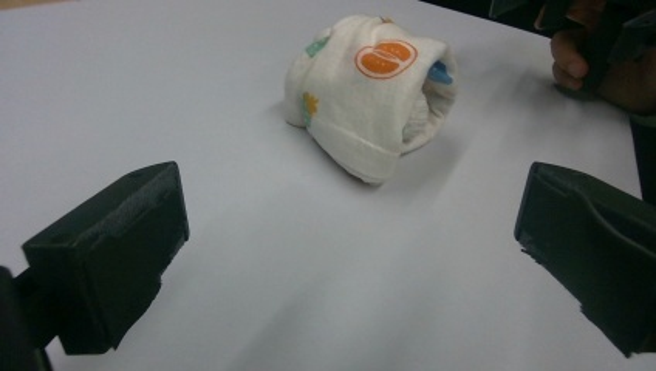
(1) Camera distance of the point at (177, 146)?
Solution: around 19.2 centimeters
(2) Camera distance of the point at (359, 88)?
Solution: around 17.4 centimeters
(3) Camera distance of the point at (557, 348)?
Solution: around 12.8 centimeters
